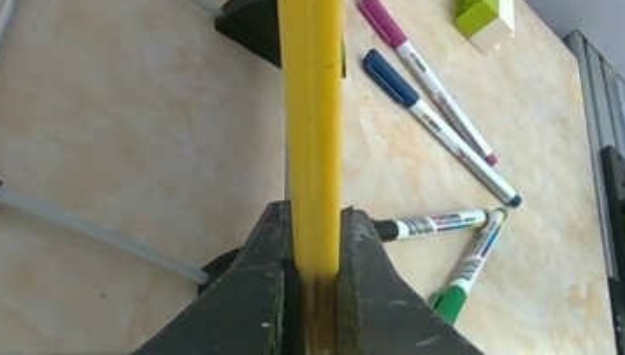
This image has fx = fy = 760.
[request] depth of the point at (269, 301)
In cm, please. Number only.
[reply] 10.1
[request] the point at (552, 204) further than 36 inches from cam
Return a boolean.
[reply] false
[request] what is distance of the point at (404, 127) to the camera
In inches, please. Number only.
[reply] 18.1
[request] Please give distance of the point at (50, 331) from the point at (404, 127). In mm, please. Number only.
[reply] 274
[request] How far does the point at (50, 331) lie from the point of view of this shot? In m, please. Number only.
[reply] 0.235
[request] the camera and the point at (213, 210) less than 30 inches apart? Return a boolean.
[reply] true
